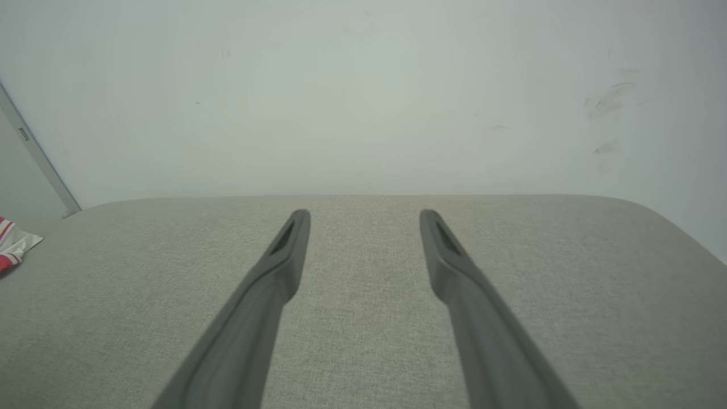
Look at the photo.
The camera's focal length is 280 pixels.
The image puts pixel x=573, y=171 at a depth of fifty-six centimetres.
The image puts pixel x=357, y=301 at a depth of twenty-eight centimetres.
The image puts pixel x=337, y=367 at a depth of twenty-two centimetres.
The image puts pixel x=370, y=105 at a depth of fifty-six centimetres.
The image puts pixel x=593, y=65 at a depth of forty-six centimetres.
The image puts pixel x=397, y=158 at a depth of sixty-one centimetres.
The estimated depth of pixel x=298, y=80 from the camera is fifty-six centimetres.
